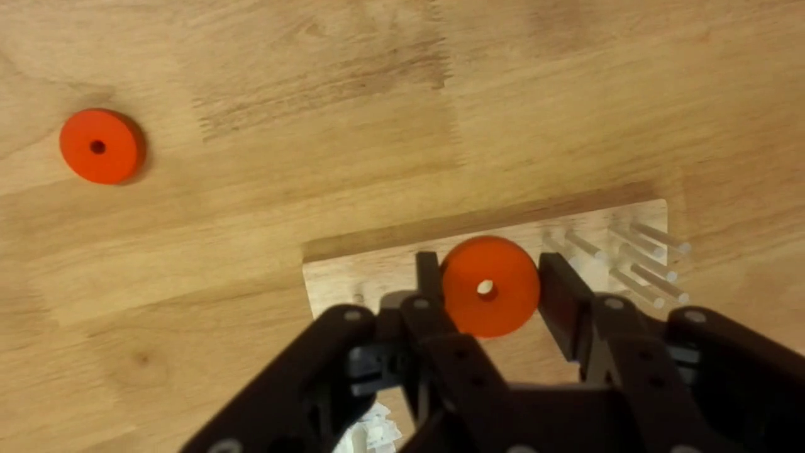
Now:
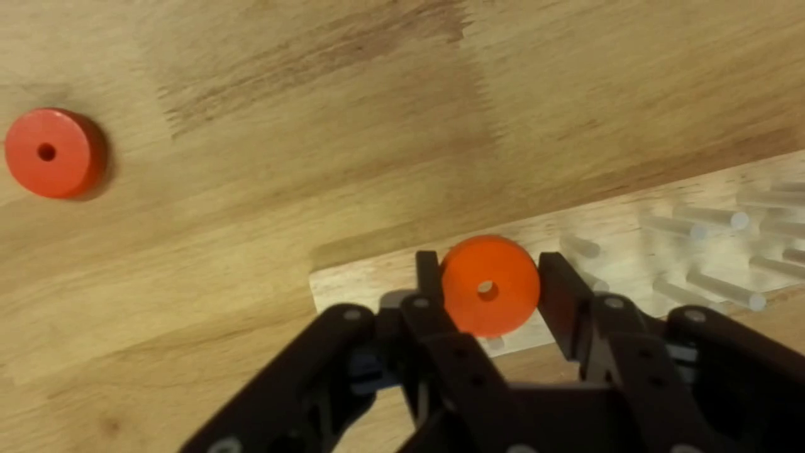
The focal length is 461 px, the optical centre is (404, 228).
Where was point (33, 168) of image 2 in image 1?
[85, 158]
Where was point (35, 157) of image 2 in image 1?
[87, 150]
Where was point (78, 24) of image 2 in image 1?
[123, 36]
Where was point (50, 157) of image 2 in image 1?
[100, 151]
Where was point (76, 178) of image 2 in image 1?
[121, 170]
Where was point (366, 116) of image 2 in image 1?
[364, 139]
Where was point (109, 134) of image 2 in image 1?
[147, 133]
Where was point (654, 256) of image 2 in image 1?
hidden
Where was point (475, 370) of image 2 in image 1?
on the gripper
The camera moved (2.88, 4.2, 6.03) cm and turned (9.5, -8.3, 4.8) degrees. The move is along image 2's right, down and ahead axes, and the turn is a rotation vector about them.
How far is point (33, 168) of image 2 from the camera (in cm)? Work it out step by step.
In image 1: (85, 158)
Lens distortion: small
Corrected for the turn = (85, 158) rotated by (-9.5, 8.3, -4.8) degrees = (176, 259)
Parallax in x = 176 − 33 = 143 px
Pixels from centre = 176 − 404 = -228 px
Depth = (focal length × move right − pixels from centre × move ahead) ÷ parallax = (461 × 2.88 − (-228) × 6.03) ÷ 143 = (1327.68 − (-1374.84)) ÷ 143 = 2702.52 ÷ 143 = 18.9 cm
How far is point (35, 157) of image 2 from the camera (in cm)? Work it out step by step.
In image 1: (87, 150)
Lens distortion: small
Corrected for the turn = (87, 150) rotated by (-9.5, 8.3, -4.8) degrees = (178, 252)
Parallax in x = 178 − 35 = 143 px
Pixels from centre = 178 − 404 = -226 px
Depth = (focal length × move right − pixels from centre × move ahead) ÷ parallax = (461 × 2.88 − (-226) × 6.03) ÷ 143 = (1327.68 − (-1362.78)) ÷ 143 = 2690.46 ÷ 143 = 18.8 cm
